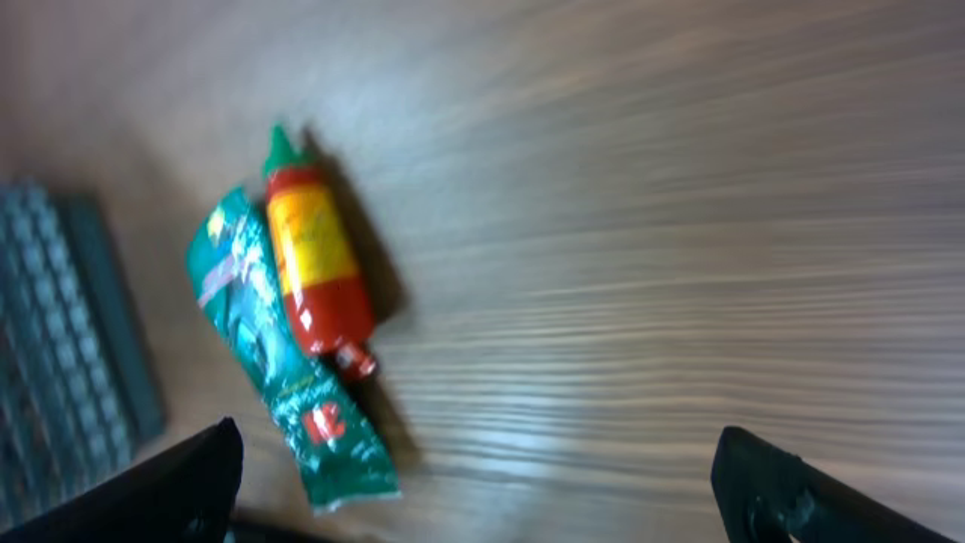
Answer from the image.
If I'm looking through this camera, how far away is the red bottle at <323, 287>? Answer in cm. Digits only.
35.5

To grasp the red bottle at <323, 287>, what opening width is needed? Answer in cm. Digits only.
5.4

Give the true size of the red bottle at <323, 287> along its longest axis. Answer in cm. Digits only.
20.4

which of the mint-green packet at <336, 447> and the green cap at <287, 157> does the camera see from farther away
mint-green packet

